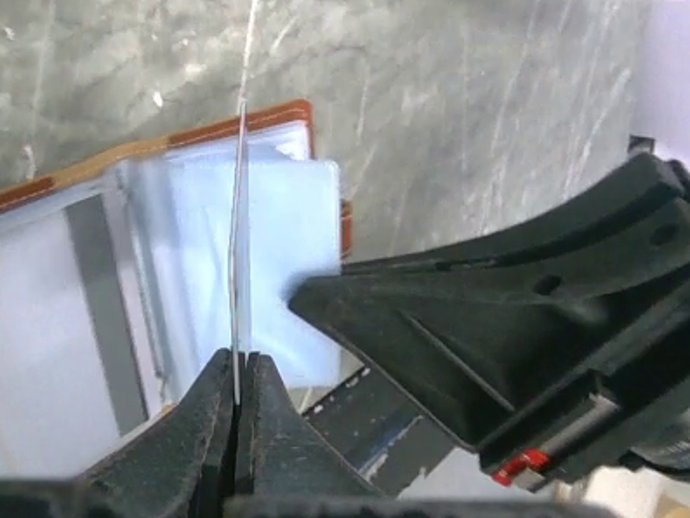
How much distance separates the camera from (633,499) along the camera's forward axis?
82.3 cm

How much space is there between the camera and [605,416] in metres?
0.207

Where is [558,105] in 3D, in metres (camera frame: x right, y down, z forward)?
(0.145, -0.105, 0.486)

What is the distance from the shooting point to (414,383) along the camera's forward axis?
22.9cm

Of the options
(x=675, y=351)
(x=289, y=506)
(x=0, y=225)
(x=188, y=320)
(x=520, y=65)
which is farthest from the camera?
(x=520, y=65)

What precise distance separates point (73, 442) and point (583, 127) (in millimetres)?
445

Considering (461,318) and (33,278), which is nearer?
(33,278)

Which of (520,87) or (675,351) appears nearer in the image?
(675,351)

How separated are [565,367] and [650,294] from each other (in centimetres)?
3.2

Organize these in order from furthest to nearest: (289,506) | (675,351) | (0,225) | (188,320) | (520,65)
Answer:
(520,65) > (188,320) > (675,351) > (0,225) > (289,506)

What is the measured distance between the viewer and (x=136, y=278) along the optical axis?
0.224 m

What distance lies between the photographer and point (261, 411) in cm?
10.7

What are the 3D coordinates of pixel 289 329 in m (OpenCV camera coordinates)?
(-0.019, 0.024, 0.231)

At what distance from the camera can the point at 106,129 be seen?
0.203 meters

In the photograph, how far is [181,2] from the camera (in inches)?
8.41

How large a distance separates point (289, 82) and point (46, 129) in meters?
0.104

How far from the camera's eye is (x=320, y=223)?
22.4 cm

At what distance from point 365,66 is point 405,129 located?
48mm

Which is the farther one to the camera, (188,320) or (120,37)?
(188,320)

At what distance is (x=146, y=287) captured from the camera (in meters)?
0.226

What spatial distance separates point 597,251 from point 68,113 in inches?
6.13

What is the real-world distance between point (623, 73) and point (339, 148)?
0.375 meters

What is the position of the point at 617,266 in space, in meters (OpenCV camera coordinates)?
(0.073, 0.002, 0.191)
